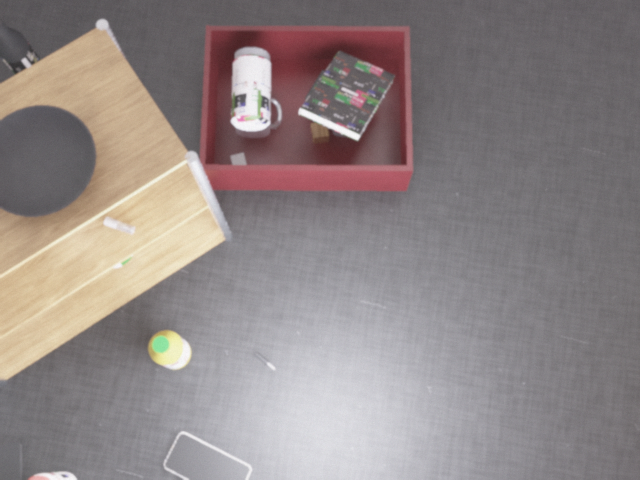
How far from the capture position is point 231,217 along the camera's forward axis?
1.594 meters

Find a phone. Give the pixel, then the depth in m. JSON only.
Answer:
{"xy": [203, 461], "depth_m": 1.468}

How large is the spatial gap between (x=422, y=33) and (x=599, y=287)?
2.100 ft

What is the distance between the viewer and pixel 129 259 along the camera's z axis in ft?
5.106

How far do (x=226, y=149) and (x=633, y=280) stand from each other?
849mm

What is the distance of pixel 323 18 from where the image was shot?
170.4cm

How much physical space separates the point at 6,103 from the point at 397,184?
29.00 inches

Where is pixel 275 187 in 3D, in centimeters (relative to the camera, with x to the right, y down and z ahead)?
(-8.9, -10.5, 159.1)

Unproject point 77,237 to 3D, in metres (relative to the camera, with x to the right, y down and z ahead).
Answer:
(-0.410, -0.004, 1.346)

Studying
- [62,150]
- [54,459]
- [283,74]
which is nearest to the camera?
[62,150]

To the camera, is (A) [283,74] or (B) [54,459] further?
(A) [283,74]

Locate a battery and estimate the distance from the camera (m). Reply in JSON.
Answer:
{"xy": [119, 225], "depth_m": 1.337}

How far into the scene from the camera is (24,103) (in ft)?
3.829

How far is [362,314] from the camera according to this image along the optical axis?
1.543 m

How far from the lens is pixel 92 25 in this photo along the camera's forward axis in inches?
67.05

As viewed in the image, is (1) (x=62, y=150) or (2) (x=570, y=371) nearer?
(1) (x=62, y=150)

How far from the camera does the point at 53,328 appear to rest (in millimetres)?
1532

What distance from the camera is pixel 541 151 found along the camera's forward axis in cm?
162.6

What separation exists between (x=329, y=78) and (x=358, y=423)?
659 mm
